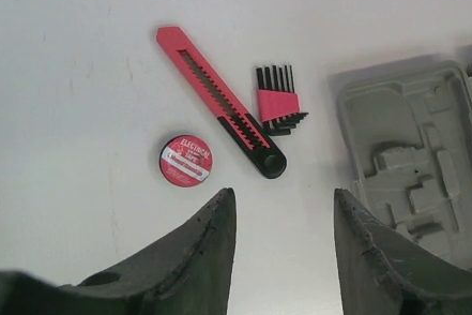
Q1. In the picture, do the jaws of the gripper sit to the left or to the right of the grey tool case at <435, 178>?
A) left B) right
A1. A)

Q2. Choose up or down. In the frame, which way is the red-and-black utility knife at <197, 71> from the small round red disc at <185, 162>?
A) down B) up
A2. B)

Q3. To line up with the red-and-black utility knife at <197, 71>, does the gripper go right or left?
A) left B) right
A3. A)

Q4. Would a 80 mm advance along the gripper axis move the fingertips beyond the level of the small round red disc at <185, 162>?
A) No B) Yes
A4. A)

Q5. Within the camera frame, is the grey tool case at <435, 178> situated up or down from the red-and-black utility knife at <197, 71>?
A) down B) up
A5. A)

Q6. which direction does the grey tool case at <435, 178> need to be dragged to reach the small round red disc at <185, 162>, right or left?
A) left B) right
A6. A)

